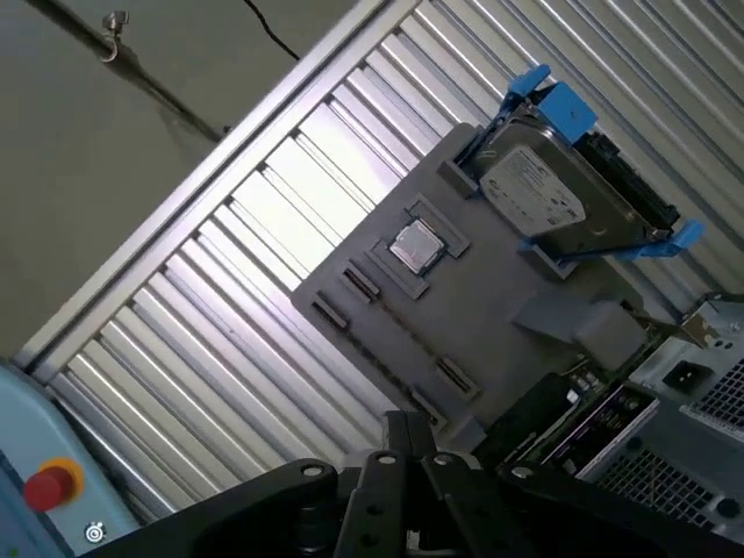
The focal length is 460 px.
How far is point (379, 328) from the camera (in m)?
0.373
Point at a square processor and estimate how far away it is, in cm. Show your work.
Location: (416, 247)
Edge pixels: (401, 230), (432, 261)
Apparent span = √((432 - 401)² + (261 - 230)²) = 44 px
Actual span ≈ 3.5 cm
Distance from the camera = focal length · actual span / apparent span = 460 · 3.5 / 44 = 36.6 cm
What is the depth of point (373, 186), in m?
0.378
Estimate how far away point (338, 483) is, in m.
0.108
